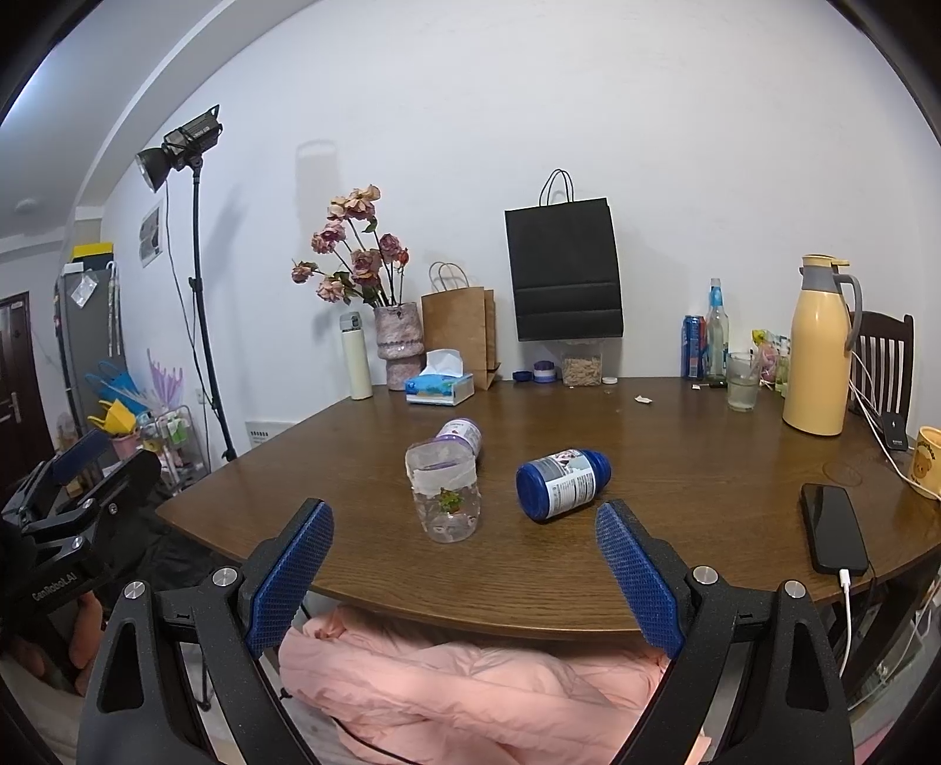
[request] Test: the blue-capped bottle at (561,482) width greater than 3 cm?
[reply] Yes
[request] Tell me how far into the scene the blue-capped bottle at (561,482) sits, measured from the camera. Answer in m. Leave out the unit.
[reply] 0.342
